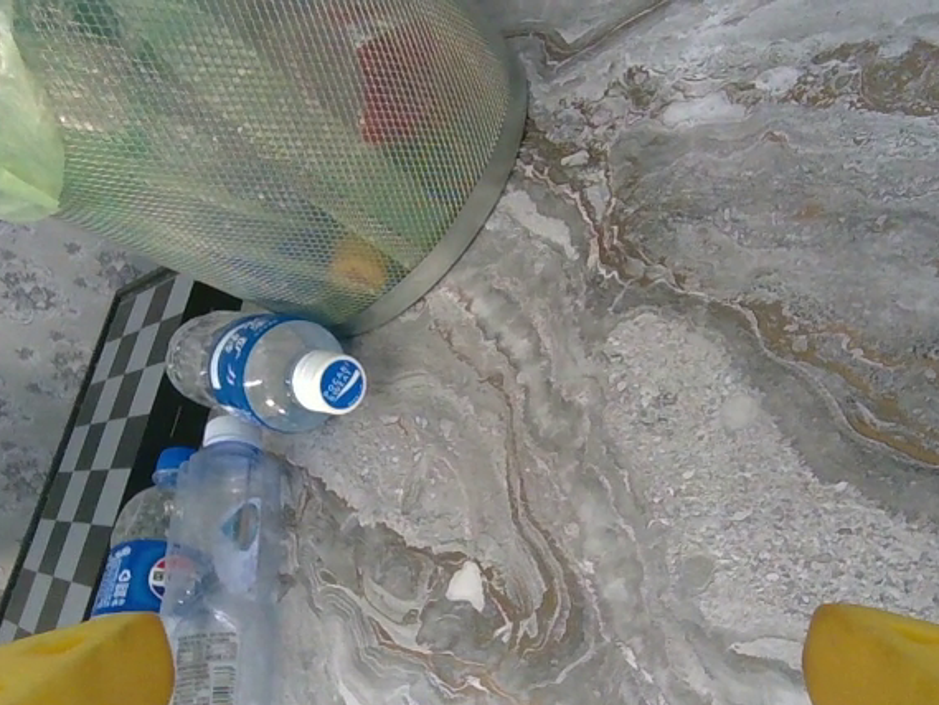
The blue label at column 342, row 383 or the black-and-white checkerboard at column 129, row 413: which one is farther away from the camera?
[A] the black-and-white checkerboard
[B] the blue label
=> [A]
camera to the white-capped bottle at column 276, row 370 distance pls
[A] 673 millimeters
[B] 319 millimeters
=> [B]
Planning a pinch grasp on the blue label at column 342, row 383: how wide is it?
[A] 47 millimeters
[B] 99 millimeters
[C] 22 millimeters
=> [C]
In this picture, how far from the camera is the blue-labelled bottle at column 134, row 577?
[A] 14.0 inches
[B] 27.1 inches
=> [A]
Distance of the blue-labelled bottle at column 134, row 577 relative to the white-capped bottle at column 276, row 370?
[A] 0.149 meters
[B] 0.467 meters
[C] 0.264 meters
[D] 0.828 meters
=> [A]
